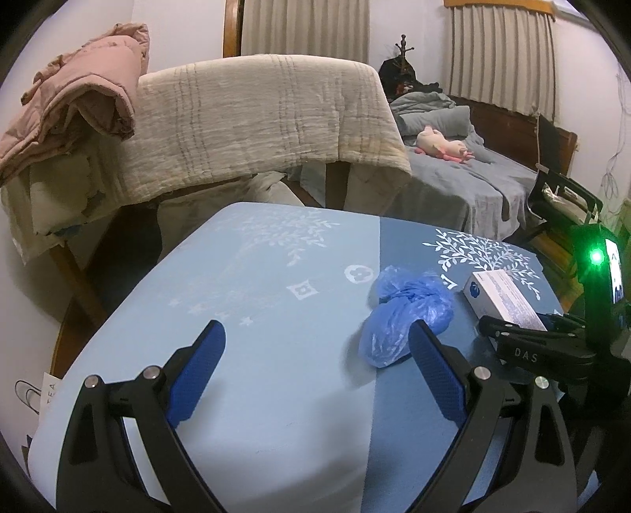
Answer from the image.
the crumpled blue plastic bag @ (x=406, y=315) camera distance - 169 mm.
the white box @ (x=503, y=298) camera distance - 191 mm.
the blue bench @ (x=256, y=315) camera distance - 220 mm.
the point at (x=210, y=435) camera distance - 125 mm.
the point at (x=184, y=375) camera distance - 71 mm.
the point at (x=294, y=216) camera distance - 381 mm.
